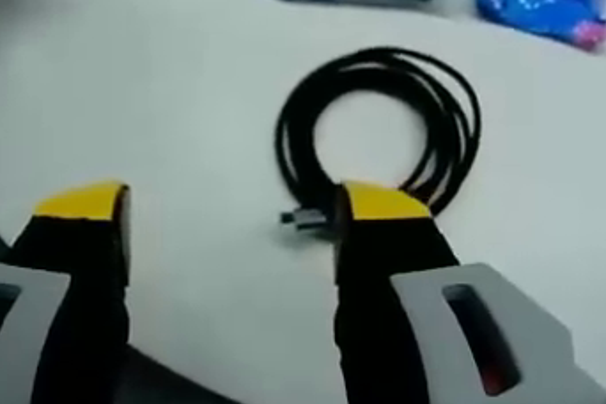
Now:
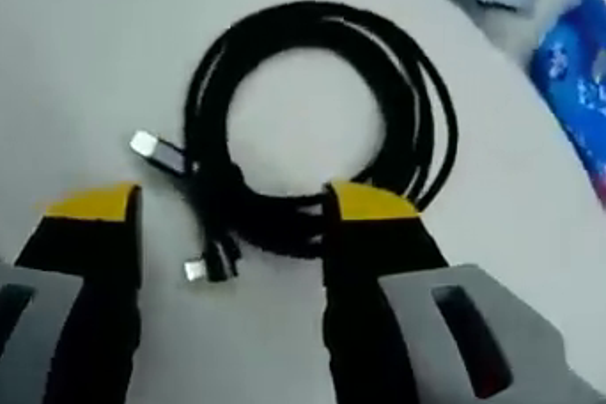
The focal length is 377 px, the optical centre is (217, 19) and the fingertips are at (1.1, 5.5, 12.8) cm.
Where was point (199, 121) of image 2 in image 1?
[300, 183]
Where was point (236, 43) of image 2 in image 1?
[293, 118]
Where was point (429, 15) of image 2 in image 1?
[395, 27]
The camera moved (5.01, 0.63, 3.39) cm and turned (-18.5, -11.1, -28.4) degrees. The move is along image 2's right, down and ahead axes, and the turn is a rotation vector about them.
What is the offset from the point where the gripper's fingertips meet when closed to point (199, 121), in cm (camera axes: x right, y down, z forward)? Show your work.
In image 1: (300, 183)
Lens distortion: large, but it mostly cancels out here
Without the rotation = (300, 183) rotated by (18.5, 11.1, 28.4) degrees = (309, 95)
Parallax in x = 309 - 199 = 110 px
Pixels from centre = 309 - 217 = 92 px
Depth = (focal length × move right - pixels from centre × move ahead) / parallax = (377 × 5.01 - 92 × 3.39) / 110 = (1888.77 - 311.88) / 110 = 1576.89 / 110 = 14.3 cm
Right of the camera = (x - centre x) × depth / focal length = (199 - 217) × 14.3 / 377 = -0.7 cm
Down from the camera = (y - centre y) × depth / focal length = (121 - 19) × 14.3 / 377 = 3.9 cm
From the fingertips = (right, down, depth) - fingertips = (-0.7, 3.9, 14.3) - (1.1, 5.5, 12.8) = (-1.8, -1.6, 1.5) cm
Between the fingers? no
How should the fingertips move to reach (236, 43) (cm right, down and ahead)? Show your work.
In image 1: (293, 118)
Lens distortion: small
Without the rotation = (293, 118) rotated by (18.5, 11.1, 28.4) degrees = (337, 42)
Parallax in x = 337 - 236 = 101 px
Pixels from centre = 337 - 217 = 120 px
Depth = (focal length × move right - pixels from centre × move ahead) / parallax = (377 × 5.01 - 120 × 3.39) / 101 = (1888.77 - 406.8) / 101 = 1481.97 / 101 = 14.7 cm
Right of the camera = (x - centre x) × depth / focal length = (236 - 217) × 14.7 / 377 = 0.7 cm
Down from the camera = (y - centre y) × depth / focal length = (43 - 19) × 14.7 / 377 = 0.9 cm
From the fingertips = (right, down, depth) - fingertips = (0.7, 0.9, 14.7) - (1.1, 5.5, 12.8) = (-0.4, -4.6, 1.9) cm
Between the fingers? no
